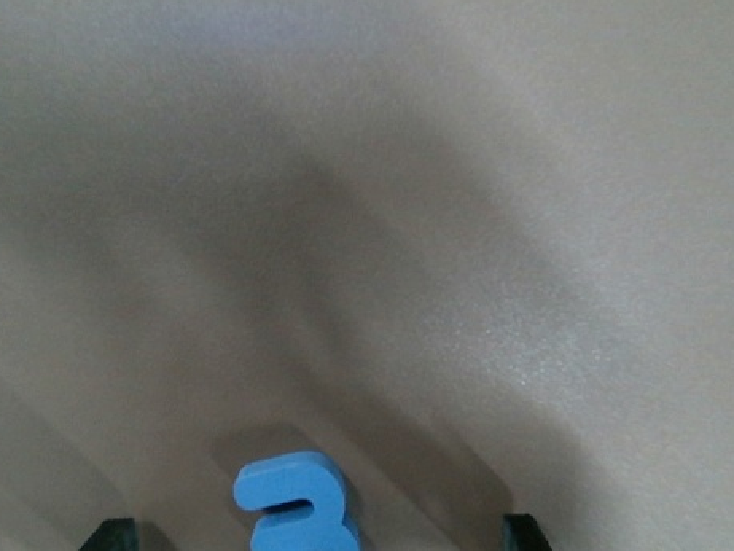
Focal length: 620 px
Camera-to-point (129, 70) range? Answer: 13.0 centimetres
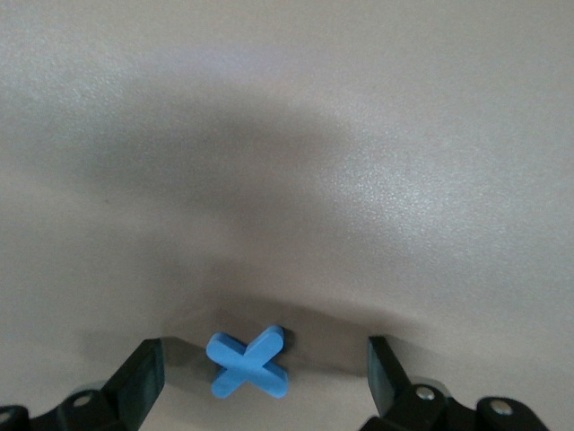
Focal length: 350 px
Camera-to-point (126, 120) range? Answer: 13.0 centimetres
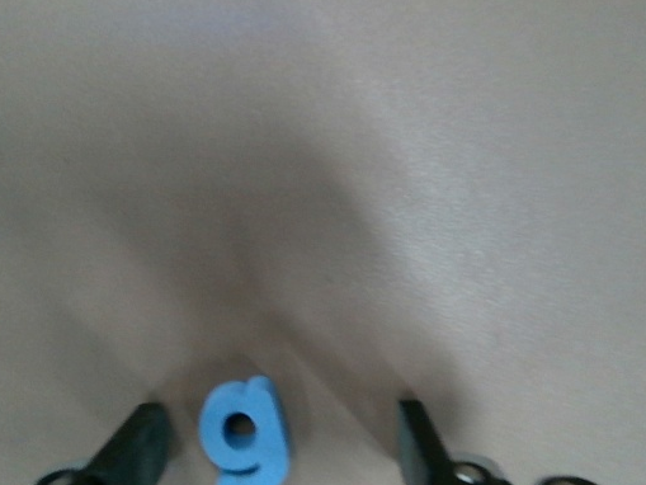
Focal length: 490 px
Camera-to-point (217, 57) range? Answer: 13.0 centimetres
